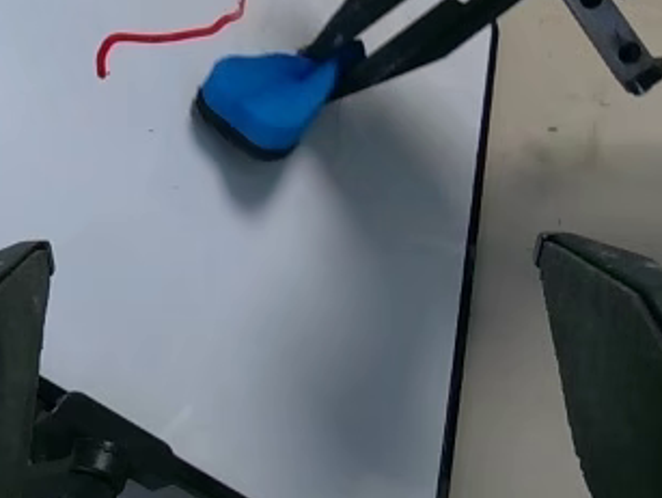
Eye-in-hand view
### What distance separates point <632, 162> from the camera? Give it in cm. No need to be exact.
About 18 centimeters.

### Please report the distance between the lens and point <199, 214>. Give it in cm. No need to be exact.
Approximately 11 centimeters.

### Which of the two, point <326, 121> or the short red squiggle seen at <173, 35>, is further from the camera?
Point <326, 121> sits farther back.

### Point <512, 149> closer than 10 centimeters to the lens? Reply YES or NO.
NO

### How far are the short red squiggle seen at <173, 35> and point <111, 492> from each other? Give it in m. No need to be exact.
I'd say 0.06 meters.

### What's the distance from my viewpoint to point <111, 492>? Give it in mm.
Roughly 85 millimeters.

